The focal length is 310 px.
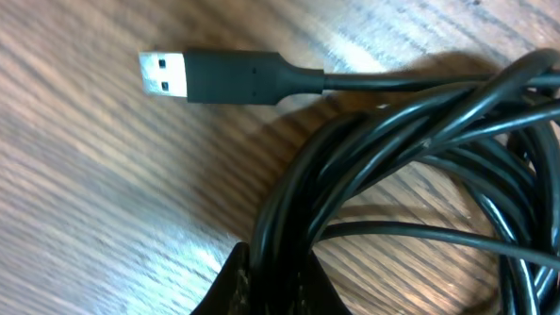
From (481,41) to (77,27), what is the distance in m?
0.116

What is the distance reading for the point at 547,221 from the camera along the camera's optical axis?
0.092 metres

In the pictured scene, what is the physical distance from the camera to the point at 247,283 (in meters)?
0.068

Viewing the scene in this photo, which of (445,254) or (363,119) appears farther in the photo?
(445,254)

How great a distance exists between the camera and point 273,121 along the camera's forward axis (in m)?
0.093

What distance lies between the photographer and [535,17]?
8.9 cm

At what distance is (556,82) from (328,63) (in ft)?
0.193

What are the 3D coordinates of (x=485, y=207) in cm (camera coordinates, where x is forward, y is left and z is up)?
(9.8, -6.6, -1.6)

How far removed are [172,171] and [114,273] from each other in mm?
43

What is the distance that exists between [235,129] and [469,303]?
108mm

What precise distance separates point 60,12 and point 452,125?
4.28 inches

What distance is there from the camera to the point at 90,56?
0.085m

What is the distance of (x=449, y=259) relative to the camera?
0.109 metres

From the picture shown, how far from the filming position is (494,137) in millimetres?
91

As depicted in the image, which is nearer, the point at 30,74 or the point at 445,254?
the point at 30,74

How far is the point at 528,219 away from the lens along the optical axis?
95 mm

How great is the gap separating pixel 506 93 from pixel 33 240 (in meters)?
0.145

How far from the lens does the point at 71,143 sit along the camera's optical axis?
0.092 metres

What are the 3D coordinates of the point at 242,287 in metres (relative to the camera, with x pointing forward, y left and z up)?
(0.065, 0.008, -0.027)

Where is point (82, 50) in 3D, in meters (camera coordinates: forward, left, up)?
(0.085, 0.056, 0.030)
